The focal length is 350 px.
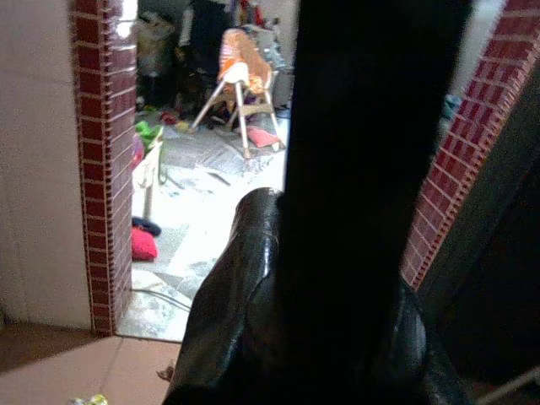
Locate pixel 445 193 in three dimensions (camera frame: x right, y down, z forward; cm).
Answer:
(44.9, -2.0, 89.0)

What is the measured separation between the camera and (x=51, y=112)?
713 mm

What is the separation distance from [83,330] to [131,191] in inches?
17.45

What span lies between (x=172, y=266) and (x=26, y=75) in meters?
0.81

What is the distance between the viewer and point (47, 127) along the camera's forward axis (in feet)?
2.39

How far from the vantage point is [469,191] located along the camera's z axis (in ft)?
2.68

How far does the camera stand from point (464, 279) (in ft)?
3.07

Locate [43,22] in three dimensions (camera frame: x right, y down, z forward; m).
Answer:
(-0.423, -0.331, 0.634)

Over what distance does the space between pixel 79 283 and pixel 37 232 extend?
6.94 inches

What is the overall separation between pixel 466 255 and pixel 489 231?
3.36 inches

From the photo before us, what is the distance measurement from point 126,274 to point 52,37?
652mm

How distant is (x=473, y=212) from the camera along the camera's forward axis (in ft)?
2.75

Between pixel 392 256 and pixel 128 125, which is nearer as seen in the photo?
pixel 392 256

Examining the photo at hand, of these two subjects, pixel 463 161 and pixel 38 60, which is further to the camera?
pixel 463 161

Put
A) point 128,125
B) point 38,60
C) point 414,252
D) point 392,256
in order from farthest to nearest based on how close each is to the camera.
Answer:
1. point 414,252
2. point 128,125
3. point 38,60
4. point 392,256

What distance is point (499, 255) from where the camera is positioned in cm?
88.8

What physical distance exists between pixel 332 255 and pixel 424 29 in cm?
3.6

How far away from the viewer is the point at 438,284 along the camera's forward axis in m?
0.95

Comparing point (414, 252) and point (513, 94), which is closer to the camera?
point (513, 94)

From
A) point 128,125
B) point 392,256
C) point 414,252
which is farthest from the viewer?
point 414,252

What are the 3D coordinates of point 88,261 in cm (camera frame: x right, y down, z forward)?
(-48.0, 15.6, 89.0)

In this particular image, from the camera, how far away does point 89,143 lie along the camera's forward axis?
0.74 metres

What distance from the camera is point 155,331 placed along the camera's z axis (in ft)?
3.45
